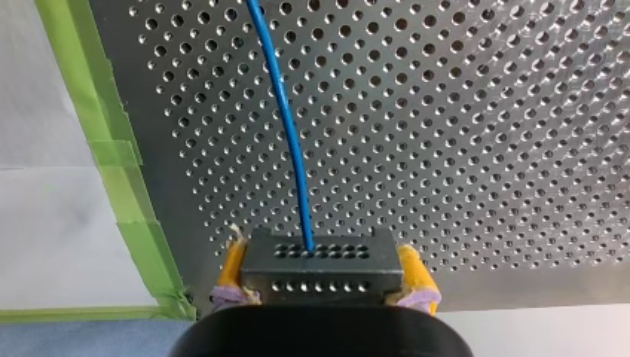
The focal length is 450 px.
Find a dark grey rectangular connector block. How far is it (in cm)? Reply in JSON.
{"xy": [351, 271], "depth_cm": 12.4}
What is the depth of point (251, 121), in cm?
37.1
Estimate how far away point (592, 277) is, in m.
0.458
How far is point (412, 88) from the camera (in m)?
0.352
